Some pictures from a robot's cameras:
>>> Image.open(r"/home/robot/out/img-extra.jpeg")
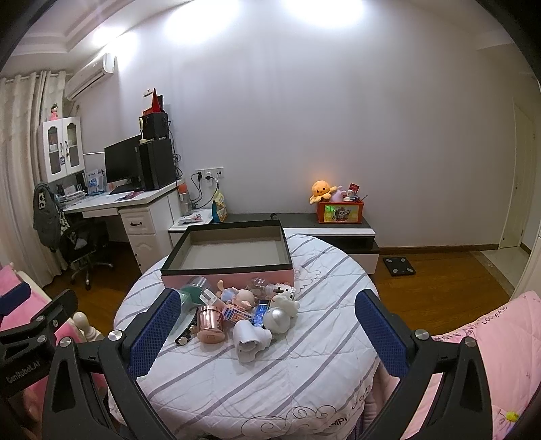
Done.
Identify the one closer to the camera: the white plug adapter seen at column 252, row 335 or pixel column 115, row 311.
the white plug adapter seen at column 252, row 335
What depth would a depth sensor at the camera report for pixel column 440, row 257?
1.54 meters
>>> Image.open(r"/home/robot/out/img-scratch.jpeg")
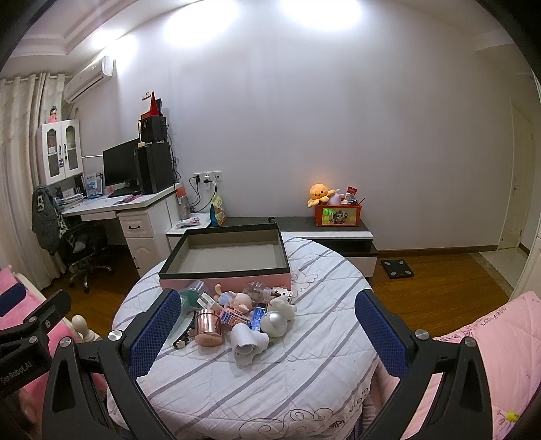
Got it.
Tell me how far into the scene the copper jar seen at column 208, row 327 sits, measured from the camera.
0.30 meters
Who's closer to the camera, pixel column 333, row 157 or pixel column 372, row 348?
pixel column 372, row 348
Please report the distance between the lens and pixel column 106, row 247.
1.59 meters
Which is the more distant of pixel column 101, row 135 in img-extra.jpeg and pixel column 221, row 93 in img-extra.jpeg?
pixel column 101, row 135 in img-extra.jpeg
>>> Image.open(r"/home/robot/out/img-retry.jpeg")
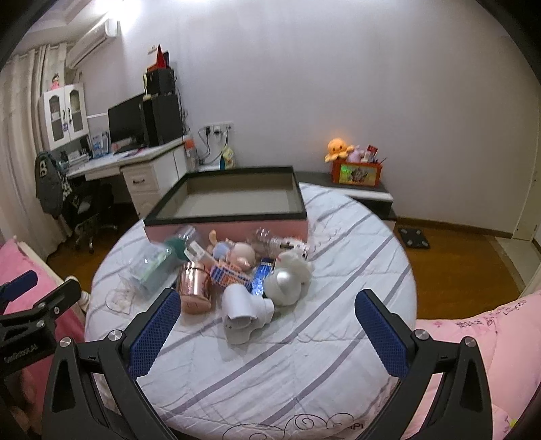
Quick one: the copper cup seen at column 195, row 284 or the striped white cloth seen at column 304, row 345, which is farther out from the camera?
the copper cup
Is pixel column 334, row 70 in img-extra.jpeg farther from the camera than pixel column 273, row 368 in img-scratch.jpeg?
yes
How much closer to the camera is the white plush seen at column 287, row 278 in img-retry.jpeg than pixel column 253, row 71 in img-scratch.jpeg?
0.99 meters
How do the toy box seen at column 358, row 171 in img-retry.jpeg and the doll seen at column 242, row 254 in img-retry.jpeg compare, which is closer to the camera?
the doll
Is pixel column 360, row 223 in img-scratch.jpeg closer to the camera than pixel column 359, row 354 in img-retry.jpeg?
no
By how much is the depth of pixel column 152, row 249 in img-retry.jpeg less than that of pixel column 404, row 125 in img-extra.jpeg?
0.95 meters
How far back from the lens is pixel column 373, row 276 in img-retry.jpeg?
0.26 meters
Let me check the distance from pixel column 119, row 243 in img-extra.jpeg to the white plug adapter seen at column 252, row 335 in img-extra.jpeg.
2.47 meters
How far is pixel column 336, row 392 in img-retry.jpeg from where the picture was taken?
0.15 meters
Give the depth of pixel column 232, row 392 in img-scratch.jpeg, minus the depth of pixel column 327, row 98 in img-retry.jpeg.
-0.95 meters
